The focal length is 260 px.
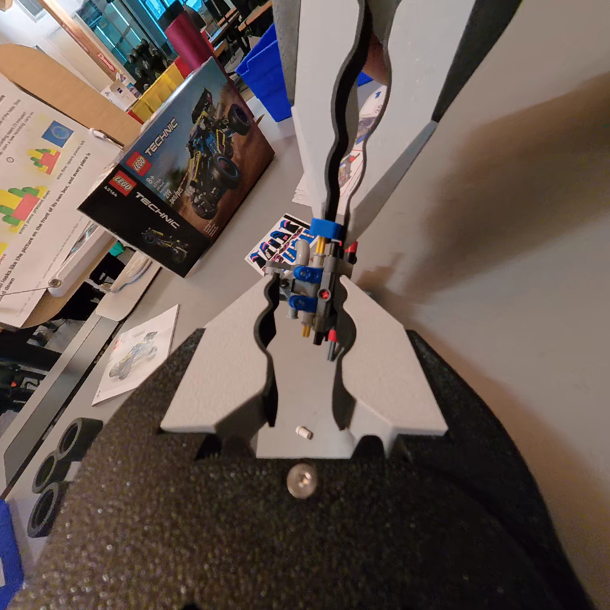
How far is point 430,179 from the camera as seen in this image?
0.752 feet

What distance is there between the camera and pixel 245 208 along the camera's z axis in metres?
0.396

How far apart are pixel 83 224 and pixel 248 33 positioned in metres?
3.560

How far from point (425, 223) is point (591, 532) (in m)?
0.189

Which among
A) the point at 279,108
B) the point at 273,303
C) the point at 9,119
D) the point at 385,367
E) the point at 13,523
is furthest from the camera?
the point at 279,108

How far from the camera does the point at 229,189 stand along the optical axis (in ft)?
1.275

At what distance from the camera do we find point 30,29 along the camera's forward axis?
14.321 feet

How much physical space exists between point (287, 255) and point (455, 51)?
0.686ft

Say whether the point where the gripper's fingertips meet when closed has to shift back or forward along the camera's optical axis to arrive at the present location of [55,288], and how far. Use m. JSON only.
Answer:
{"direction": "forward", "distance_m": 0.173}

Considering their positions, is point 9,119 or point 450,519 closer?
point 450,519

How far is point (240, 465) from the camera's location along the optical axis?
5.2cm

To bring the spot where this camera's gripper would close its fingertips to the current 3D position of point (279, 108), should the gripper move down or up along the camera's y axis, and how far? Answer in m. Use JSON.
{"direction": "up", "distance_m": 0.356}

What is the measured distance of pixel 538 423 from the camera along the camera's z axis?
0.119 m

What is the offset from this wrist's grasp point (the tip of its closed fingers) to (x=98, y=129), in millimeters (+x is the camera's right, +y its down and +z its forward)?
(-301, -241, 220)

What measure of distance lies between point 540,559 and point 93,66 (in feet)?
25.798

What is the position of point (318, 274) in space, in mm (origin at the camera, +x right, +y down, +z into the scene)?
(7, -16, 135)

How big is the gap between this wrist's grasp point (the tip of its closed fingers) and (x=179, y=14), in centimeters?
65.8

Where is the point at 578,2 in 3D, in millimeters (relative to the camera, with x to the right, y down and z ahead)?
(257, -285, 241)

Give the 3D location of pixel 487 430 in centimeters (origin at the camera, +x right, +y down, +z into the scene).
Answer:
(4.5, 3.1, 6.3)

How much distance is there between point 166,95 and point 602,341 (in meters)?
2.197

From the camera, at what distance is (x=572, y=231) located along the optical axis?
151 mm

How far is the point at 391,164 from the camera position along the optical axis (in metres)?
0.109

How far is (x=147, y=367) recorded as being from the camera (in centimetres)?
31.3

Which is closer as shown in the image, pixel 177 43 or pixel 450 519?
pixel 450 519

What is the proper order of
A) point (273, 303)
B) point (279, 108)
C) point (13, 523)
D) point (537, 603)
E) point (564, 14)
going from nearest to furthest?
1. point (537, 603)
2. point (273, 303)
3. point (564, 14)
4. point (13, 523)
5. point (279, 108)

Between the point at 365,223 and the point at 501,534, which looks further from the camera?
the point at 365,223

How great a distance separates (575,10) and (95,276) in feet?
7.332
